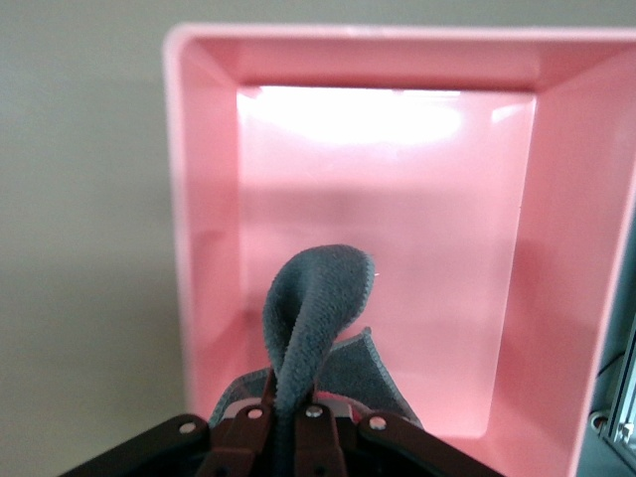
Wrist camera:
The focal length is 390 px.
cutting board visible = no
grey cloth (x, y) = 312,312
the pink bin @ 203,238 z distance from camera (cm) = 24.5
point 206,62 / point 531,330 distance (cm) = 29.8
